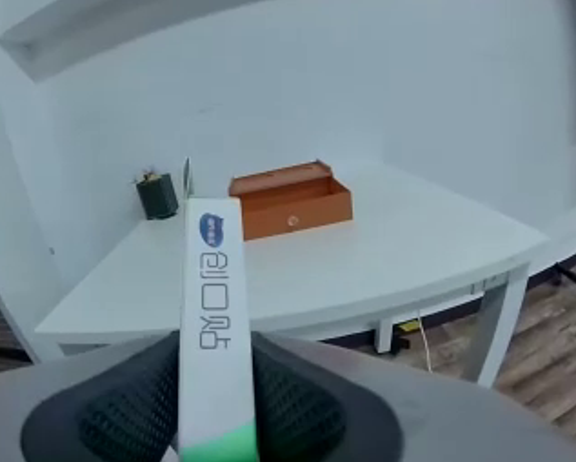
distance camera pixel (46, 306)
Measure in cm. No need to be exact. 80 cm
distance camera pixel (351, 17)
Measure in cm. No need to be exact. 78 cm
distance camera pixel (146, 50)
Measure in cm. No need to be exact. 71 cm
